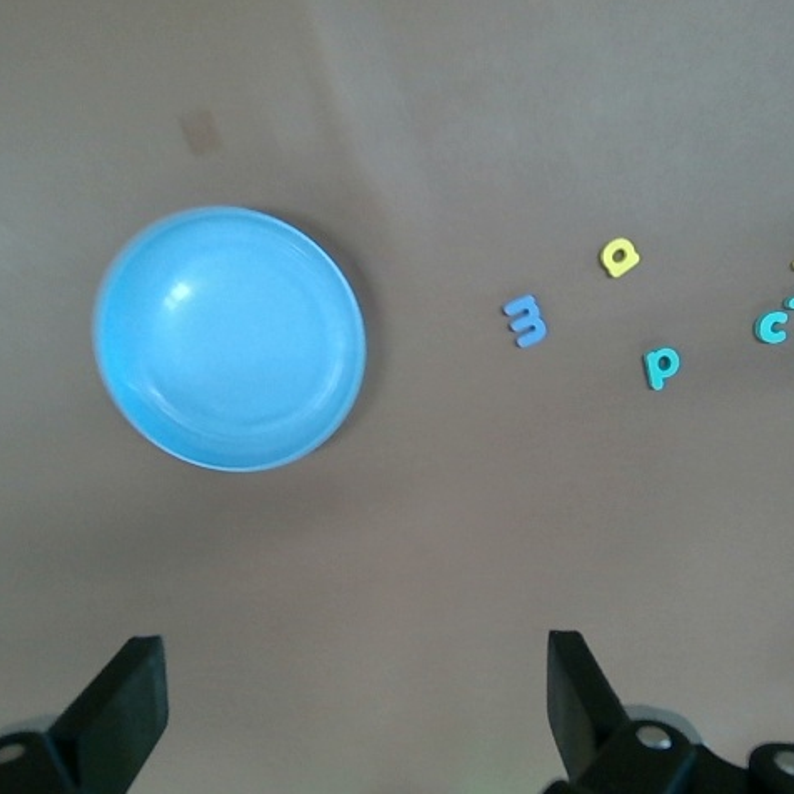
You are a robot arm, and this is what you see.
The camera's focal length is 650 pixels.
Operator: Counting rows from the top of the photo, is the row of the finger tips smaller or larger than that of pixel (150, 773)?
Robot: smaller
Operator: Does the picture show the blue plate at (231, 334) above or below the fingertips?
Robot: above
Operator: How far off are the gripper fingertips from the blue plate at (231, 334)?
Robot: ~37.2 centimeters
